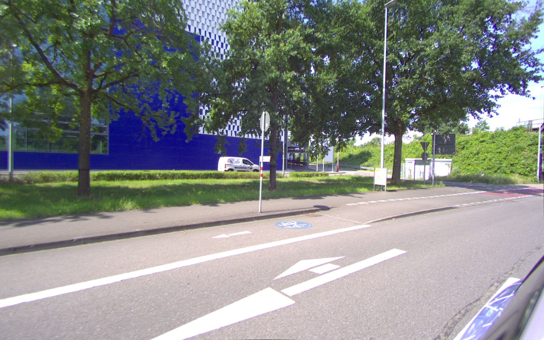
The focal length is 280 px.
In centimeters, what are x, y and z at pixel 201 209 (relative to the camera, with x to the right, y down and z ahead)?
(-203, 126, 851)

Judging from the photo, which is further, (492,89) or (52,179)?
(492,89)

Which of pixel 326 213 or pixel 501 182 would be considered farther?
pixel 501 182

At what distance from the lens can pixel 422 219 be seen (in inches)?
329

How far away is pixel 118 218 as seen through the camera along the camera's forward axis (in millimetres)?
6984

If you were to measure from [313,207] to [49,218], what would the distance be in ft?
24.1

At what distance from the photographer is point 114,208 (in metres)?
7.98

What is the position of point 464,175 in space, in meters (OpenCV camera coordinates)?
(21.02, 0.87, 30.18)

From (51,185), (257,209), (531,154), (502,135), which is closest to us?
(257,209)

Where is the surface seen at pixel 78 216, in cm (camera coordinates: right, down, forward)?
(-479, 120, 711)

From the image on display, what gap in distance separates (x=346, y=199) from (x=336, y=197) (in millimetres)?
485

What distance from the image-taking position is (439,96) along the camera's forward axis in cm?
1923

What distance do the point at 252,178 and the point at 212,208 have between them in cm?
1546

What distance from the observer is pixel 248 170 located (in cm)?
2767

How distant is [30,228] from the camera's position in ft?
19.3

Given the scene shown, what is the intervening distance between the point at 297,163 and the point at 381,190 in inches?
2418

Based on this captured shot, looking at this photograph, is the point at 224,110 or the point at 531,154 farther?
the point at 531,154

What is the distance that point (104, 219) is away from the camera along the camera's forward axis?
6873 millimetres

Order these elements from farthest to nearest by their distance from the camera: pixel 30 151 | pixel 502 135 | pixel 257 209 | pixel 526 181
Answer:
pixel 502 135, pixel 526 181, pixel 30 151, pixel 257 209

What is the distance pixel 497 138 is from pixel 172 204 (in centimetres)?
4395

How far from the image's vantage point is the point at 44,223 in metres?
6.33

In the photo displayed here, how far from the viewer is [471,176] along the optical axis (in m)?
28.5

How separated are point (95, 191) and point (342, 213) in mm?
11370
